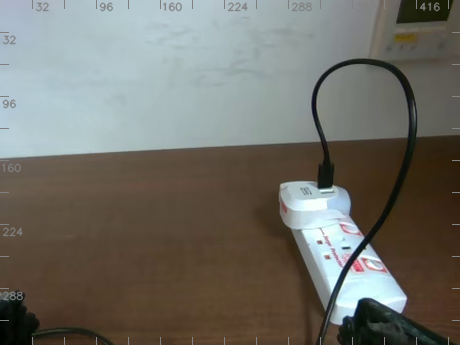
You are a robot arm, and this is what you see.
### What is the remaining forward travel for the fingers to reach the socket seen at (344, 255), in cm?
roughly 19.6 centimeters

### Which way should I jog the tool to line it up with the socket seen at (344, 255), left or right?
right

